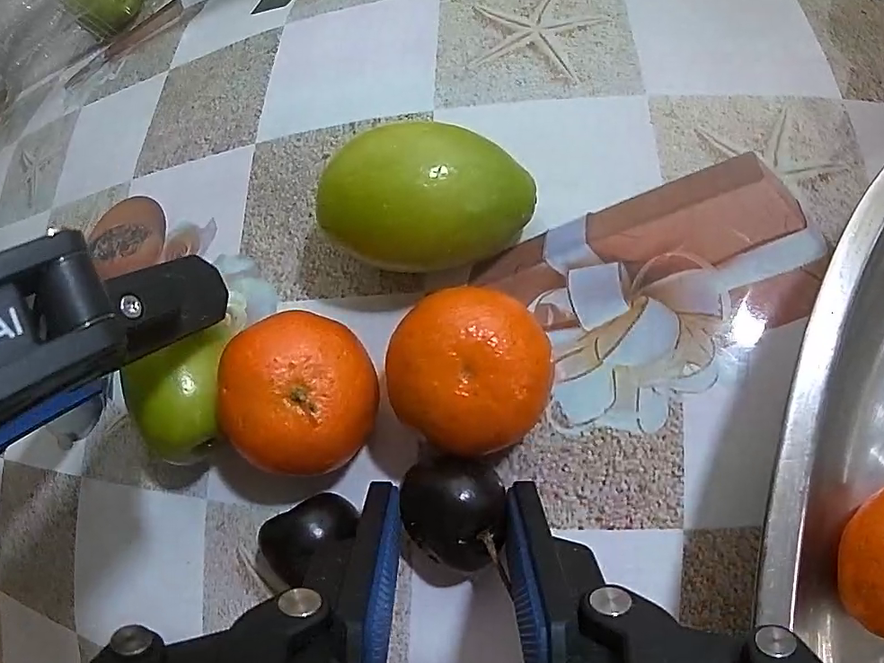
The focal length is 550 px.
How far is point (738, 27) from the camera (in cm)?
14.2
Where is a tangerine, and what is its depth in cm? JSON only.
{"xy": [471, 361], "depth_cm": 10.9}
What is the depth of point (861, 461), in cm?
10.5
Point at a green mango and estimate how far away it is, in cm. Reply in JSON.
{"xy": [411, 195], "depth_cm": 12.1}
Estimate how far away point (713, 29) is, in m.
0.144
